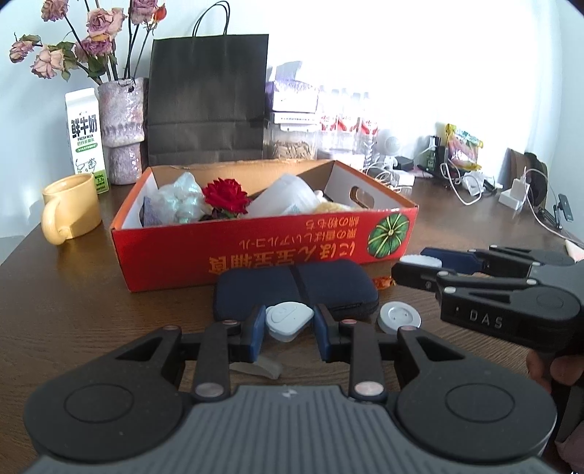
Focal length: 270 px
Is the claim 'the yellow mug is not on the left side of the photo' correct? no
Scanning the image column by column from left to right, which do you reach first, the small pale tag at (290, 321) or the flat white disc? the small pale tag
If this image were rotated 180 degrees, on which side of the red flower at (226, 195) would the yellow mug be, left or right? right
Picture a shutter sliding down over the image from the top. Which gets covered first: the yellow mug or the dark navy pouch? the yellow mug
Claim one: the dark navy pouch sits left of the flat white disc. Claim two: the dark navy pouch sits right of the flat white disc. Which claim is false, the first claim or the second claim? the second claim
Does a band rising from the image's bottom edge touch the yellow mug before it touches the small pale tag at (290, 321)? no
